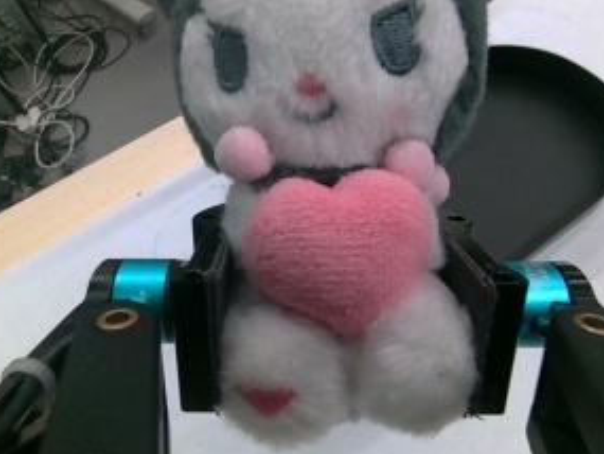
Q: Is it the plush toy at (333, 166) or the surface at (145, 130) that's farther from the camera?
A: The surface at (145, 130)
Q: How far is the surface at (552, 278) from where the picture was taken, in centimeters?
A: ~8.5 cm
Q: Distance from the plush toy at (333, 166) to the surface at (552, 278), in centimeters?
A: ~4.5 cm
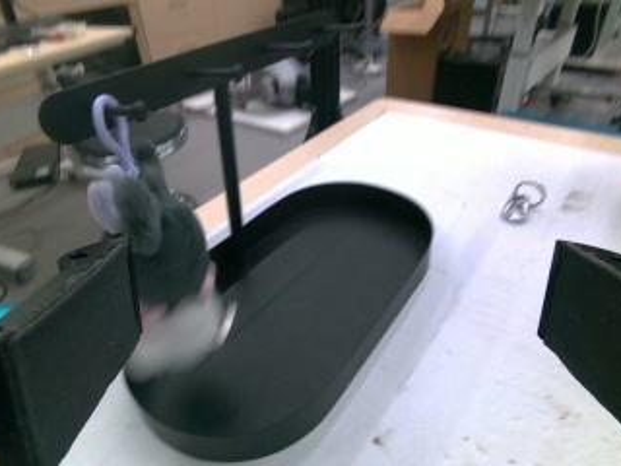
Q: Is it the surface at (608, 371) or the black oval tray at (371, 292) that's farther from the camera?
A: The black oval tray at (371, 292)
Q: How far is the surface at (288, 445) from where the picture was taken, in centimeters?
A: ~24.9 cm
Q: Distance from the black oval tray at (371, 292) to the surface at (608, 371), in centimeters?
A: ~27.5 cm
